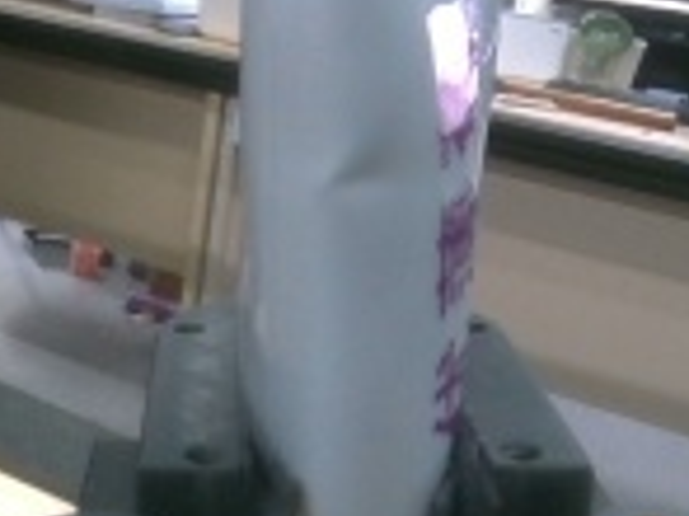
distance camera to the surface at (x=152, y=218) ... 70.2 inches.
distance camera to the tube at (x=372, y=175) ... 2.9 inches.
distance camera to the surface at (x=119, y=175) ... 70.4 inches.
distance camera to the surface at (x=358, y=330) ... 3.0 inches.
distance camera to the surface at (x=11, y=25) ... 49.5 inches.
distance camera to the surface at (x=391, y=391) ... 3.1 inches.
